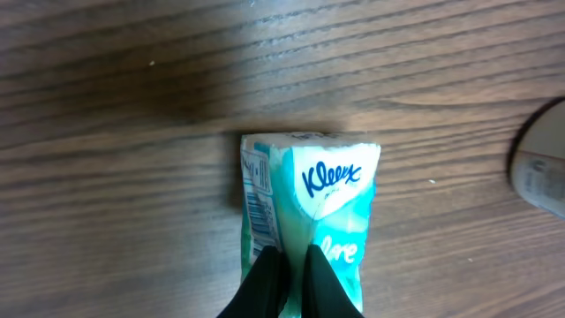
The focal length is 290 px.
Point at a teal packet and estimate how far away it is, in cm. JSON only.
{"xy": [309, 170], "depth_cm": 9.0}
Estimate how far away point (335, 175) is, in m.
0.094
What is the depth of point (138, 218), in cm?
13.0
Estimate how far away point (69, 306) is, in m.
0.139
